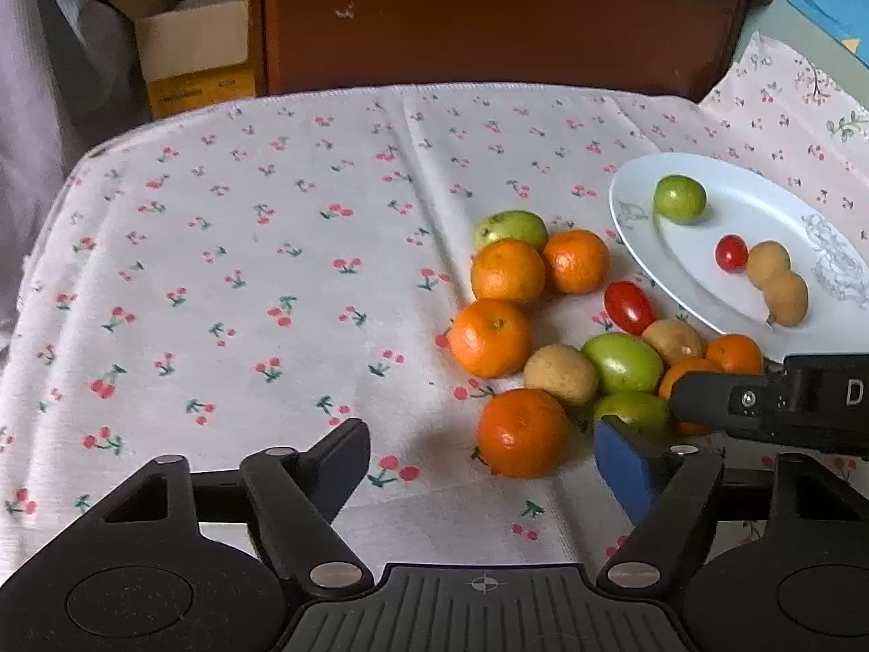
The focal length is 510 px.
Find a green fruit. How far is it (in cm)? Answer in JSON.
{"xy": [627, 366], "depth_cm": 19.2}
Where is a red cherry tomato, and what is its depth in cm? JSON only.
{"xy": [627, 304], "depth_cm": 22.7}
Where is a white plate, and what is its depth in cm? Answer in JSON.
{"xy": [846, 317], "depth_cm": 26.0}
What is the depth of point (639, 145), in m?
0.38
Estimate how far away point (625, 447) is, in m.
0.12
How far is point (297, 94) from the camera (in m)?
0.35
